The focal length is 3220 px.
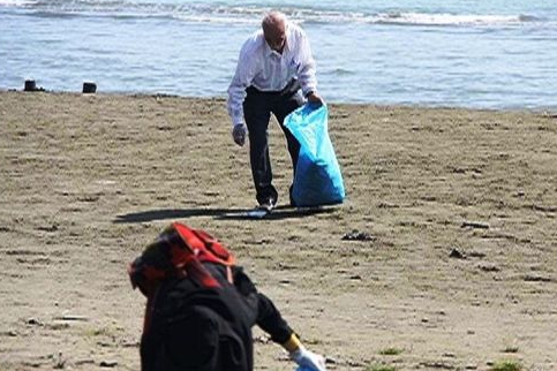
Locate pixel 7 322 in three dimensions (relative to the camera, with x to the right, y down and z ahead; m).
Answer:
(-1.46, 0.74, 17.36)

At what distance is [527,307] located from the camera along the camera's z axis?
62.2 feet

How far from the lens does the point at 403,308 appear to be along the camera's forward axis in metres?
18.7

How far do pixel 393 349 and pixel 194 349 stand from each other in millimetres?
5995

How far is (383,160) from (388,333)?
34.6 feet

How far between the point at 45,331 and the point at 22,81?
79.4ft

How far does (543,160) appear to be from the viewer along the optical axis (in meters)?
27.8

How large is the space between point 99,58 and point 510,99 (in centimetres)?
1078

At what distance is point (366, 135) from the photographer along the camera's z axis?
98.7ft

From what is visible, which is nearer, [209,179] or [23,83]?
[209,179]

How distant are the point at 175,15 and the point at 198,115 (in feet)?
131

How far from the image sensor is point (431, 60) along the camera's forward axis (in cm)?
4877

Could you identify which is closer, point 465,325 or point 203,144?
point 465,325

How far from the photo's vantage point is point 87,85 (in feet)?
117

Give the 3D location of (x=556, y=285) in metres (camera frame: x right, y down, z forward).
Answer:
(1.74, 0.63, 20.16)

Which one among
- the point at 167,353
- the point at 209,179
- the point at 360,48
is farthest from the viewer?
the point at 360,48

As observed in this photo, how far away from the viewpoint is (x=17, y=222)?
23.4 metres

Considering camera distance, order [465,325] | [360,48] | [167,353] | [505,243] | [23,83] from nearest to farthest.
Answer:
[167,353]
[465,325]
[505,243]
[23,83]
[360,48]

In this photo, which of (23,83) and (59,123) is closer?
(59,123)

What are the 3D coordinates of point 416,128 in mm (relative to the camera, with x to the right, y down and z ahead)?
(1317, -543, 30634)

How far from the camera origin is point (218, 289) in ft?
34.8

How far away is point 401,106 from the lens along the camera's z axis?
3384 cm

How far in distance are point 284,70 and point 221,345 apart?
1314cm
